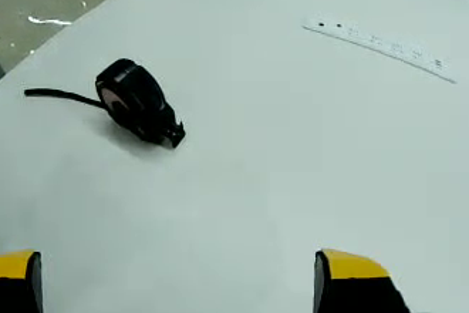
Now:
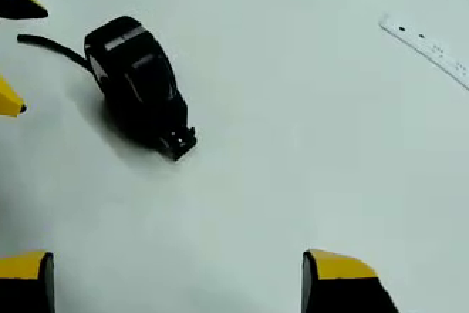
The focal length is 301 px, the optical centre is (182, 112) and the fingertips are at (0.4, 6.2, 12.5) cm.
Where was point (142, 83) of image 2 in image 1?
[144, 98]
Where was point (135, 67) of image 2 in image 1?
[137, 90]
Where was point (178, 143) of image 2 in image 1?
[173, 136]
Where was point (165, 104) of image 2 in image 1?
[159, 113]
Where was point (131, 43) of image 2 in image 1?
[132, 74]
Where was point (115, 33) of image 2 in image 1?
[119, 70]
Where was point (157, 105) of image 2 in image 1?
[154, 115]
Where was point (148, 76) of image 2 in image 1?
[146, 95]
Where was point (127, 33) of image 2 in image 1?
[127, 69]
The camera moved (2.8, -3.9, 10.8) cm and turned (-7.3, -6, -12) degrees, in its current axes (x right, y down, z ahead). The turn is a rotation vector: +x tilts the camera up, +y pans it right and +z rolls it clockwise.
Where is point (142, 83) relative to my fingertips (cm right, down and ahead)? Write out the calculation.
In image 1: (144, 98)
Lens distortion: small
Without the rotation = (144, 98) rotated by (7.3, 6, 12) degrees = (183, 55)
Shift in x = 183 - 142 = 41 px
Pixels from centre = 183 - 182 = 1 px
Depth = (focal length × move right - pixels from centre × move ahead) / shift = (301 × 2.8 - 1 × 10.8) / 41 = (842.8 - 10.8) / 41 = 832 / 41 = 20.3 cm
Right of the camera = (x - centre x) × depth / focal length = (142 - 182) × 20.3 / 301 = -2.7 cm
Down from the camera = (y - centre y) × depth / focal length = (83 - 112) × 20.3 / 301 = -2.0 cm
Offset = (right, down, depth) - fingertips = (-2.7, -2.0, 20.3) - (0.4, 6.2, 12.5) = (-3.1, -8.2, 7.8) cm
Between the fingers? no
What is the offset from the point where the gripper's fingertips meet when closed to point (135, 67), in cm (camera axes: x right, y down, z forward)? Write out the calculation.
In image 1: (137, 90)
Lens distortion: small
Without the rotation = (137, 90) rotated by (7.3, 6, 12) degrees = (178, 46)
Shift in x = 178 - 135 = 43 px
Pixels from centre = 178 - 182 = -4 px
Depth = (focal length × move right - pixels from centre × move ahead) / shift = (301 × 2.8 - (-4) × 10.8) / 43 = (842.8 - (-43.2)) / 43 = 886 / 43 = 20.6 cm
Right of the camera = (x - centre x) × depth / focal length = (135 - 182) × 20.6 / 301 = -3.2 cm
Down from the camera = (y - centre y) × depth / focal length = (67 - 112) × 20.6 / 301 = -3.1 cm
Offset = (right, down, depth) - fingertips = (-3.2, -3.1, 20.6) - (0.4, 6.2, 12.5) = (-3.6, -9.3, 8.1) cm
Between the fingers? no
